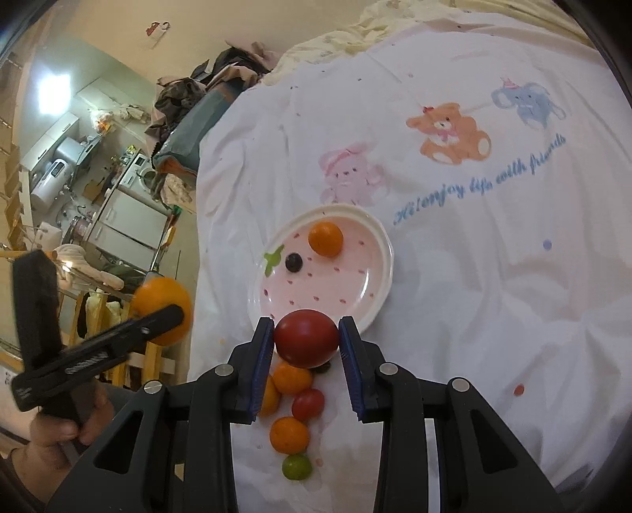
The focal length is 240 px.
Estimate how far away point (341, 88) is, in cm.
45.6
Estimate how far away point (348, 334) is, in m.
0.10
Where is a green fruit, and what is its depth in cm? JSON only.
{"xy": [296, 467], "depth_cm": 18.1}
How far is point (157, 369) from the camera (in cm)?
118.2
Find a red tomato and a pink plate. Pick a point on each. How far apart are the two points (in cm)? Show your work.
Red tomato: at (306, 342), depth: about 10.6 cm
Pink plate: at (344, 308), depth: about 27.0 cm
Offset in the image plane: about 4.5 cm
Depth offset = 27.0 - 10.6 = 16.4 cm
Straight-line distance = sqrt(offset in the image plane^2 + depth offset^2) = sqrt(4.5^2 + 16.4^2) = 17.0 cm
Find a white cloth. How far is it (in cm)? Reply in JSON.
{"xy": [494, 276], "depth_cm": 17.6}
